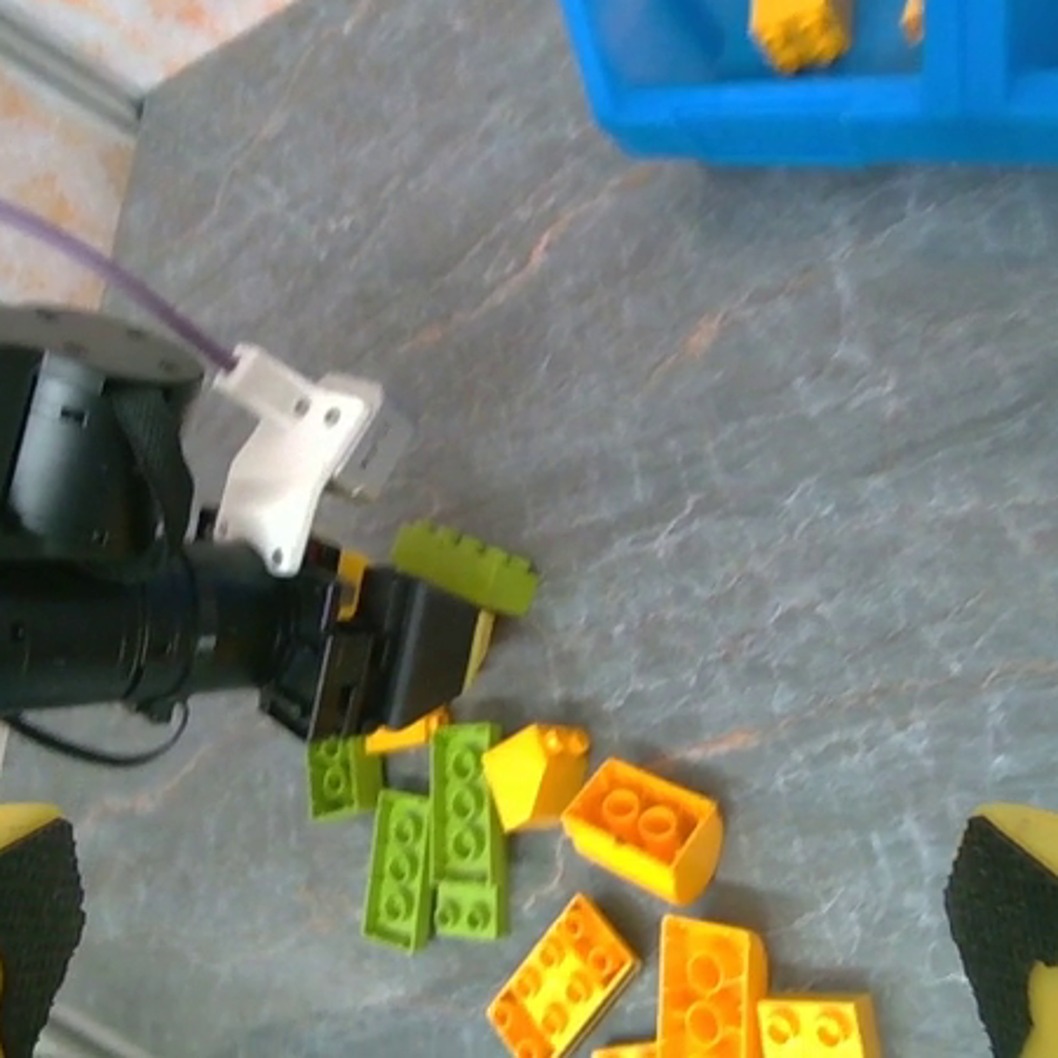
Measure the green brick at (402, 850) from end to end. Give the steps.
True span ≈ 6.5 cm
Edges: (396, 945), (407, 793)
Span in pixels = √((407 - 396)² + (945 - 793)²) = 152 px
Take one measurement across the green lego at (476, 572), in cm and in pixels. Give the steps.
True span ≈ 6.9 cm
Edges: (398, 539), (534, 597)
Span in pixels = √((534 - 398)² + (597 - 539)²) = 148 px
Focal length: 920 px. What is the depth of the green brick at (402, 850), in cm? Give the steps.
Depth = focal length × true span / span in pixels = 920 × 6.5 / 152 = 39.3 cm
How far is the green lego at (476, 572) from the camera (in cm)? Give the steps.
Depth = focal length × true span / span in pixels = 920 × 6.9 / 148 = 42.9 cm
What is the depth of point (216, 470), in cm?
59.2
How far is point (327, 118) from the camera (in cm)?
61.6
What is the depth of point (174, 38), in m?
0.77
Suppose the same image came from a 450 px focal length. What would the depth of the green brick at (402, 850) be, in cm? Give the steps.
Depth = focal length × true span / span in pixels = 450 × 6.5 / 152 = 19.2 cm
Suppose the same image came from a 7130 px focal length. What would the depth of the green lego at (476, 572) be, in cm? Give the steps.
Depth = focal length × true span / span in pixels = 7130 × 6.9 / 148 = 332.4 cm
